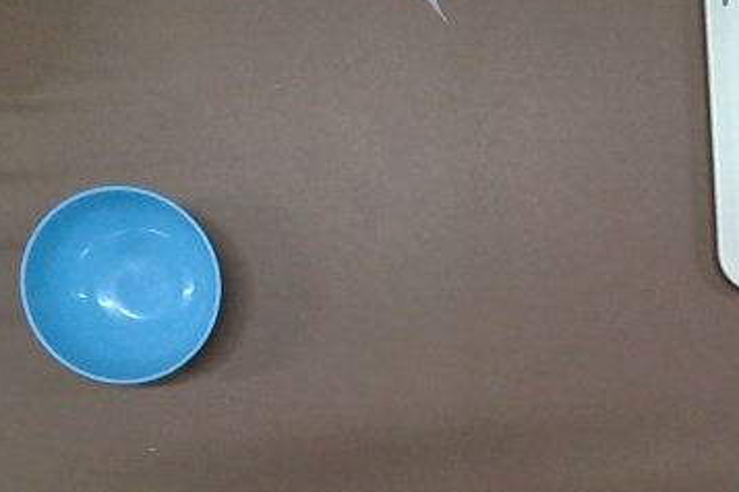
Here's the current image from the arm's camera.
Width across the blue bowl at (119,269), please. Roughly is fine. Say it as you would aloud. thirteen centimetres
